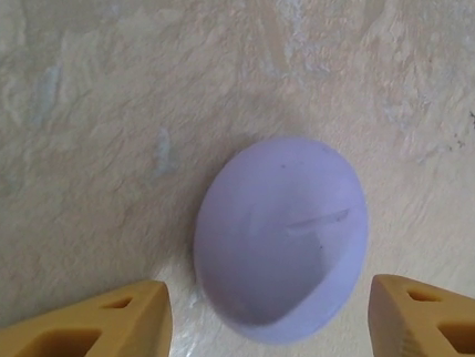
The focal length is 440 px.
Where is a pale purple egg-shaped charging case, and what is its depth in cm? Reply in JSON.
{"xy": [280, 244], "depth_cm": 9.5}
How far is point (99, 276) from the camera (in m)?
0.09
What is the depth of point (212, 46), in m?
0.10
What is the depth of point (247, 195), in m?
0.09
